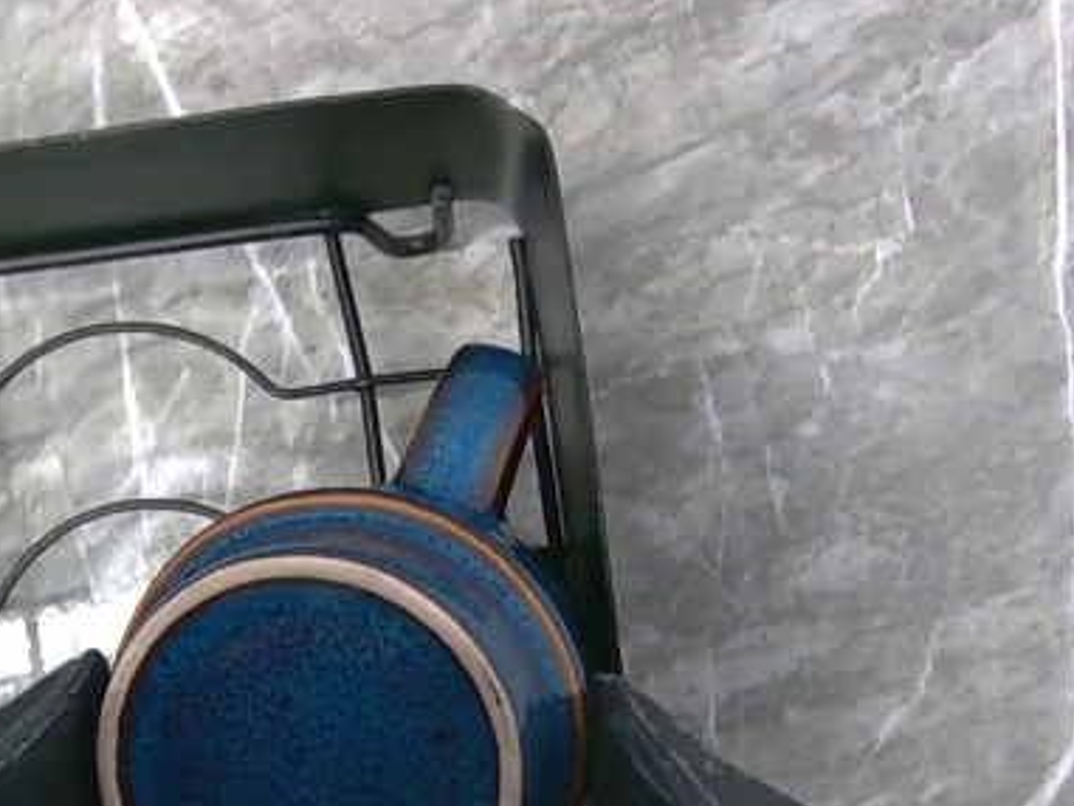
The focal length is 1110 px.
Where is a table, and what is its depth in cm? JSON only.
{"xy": [917, 305], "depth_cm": 22.9}
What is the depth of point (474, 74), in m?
0.23
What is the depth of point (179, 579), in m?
0.13
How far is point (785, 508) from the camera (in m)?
0.23
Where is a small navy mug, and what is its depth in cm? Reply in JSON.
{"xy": [345, 779], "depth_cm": 12.3}
